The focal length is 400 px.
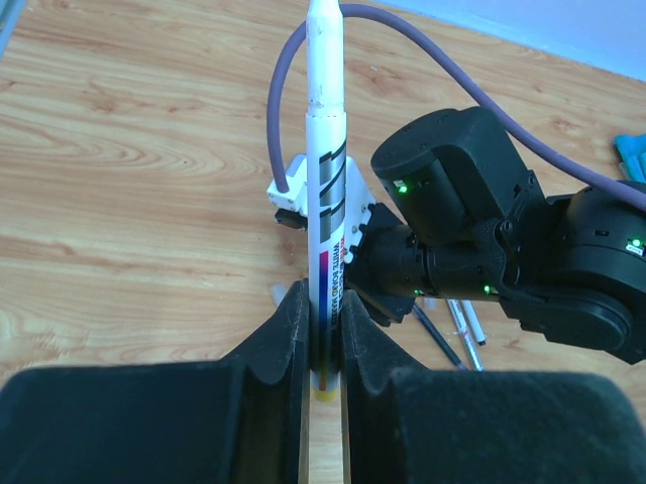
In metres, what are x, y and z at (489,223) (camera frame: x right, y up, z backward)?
(0.085, 0.012, -0.209)

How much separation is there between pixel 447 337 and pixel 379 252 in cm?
19.7

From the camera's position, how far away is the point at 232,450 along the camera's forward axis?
40 millimetres

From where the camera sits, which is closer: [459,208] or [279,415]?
[279,415]

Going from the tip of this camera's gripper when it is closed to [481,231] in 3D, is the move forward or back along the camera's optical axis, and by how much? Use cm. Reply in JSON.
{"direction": "forward", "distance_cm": 6.2}

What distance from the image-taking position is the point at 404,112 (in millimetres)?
538

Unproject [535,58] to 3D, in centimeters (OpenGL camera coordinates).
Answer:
(34.9, 31.6, -65.9)

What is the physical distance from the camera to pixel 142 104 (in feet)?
1.442

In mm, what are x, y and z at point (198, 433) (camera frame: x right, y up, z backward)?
(-12, -17, -35)

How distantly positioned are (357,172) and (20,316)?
1.040 ft

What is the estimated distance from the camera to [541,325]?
0.679 ft

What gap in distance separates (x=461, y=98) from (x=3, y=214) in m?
0.575

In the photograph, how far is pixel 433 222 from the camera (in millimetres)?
223

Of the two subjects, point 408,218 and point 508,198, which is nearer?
point 508,198

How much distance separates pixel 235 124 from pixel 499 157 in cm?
34.0

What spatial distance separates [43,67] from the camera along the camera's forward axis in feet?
1.391

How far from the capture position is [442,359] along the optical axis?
16.89 inches

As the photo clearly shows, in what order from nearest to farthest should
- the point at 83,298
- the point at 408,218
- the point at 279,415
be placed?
the point at 279,415
the point at 408,218
the point at 83,298

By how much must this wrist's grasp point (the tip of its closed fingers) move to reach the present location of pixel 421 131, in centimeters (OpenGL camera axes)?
(5.3, 8.3, -7.2)

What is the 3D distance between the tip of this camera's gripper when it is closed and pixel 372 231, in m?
0.169

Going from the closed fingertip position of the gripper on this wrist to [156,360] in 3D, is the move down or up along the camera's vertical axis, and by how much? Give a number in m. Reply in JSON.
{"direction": "down", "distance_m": 0.086}

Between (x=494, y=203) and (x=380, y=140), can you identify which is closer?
(x=494, y=203)

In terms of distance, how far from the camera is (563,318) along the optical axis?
0.192 m

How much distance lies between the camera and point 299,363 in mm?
89

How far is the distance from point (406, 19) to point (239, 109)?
32.4cm

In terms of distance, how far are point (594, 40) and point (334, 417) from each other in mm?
747

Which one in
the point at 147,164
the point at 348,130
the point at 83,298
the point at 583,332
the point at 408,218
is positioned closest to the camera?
the point at 583,332
